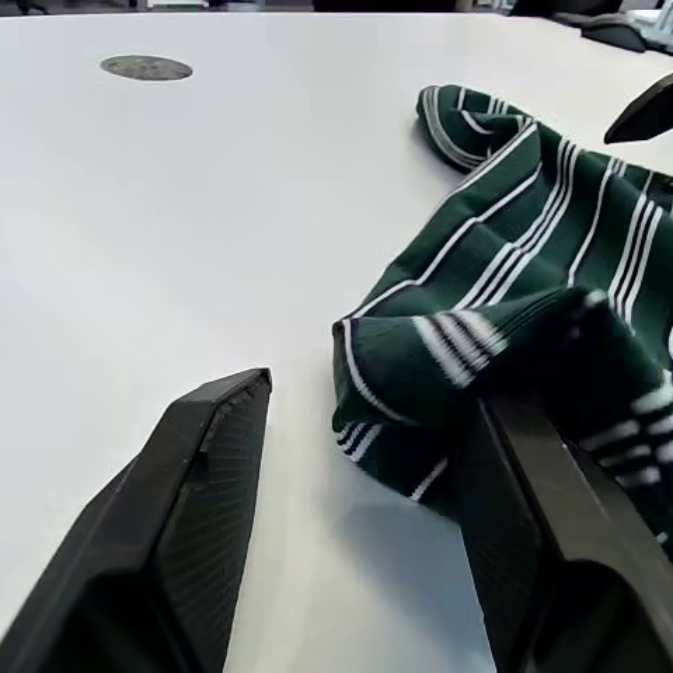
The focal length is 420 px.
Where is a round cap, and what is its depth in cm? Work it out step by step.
Pixel: (145, 66)
Edges: (101, 68), (191, 68)
Size in pixels = 191 - 101 = 90 px
Actual size: about 5.9 cm
Distance = focal length * actual size / size in pixels = 420 * 5.9 / 90 = 27.5 cm
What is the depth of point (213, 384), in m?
0.089
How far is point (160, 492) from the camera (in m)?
0.059
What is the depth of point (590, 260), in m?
0.188
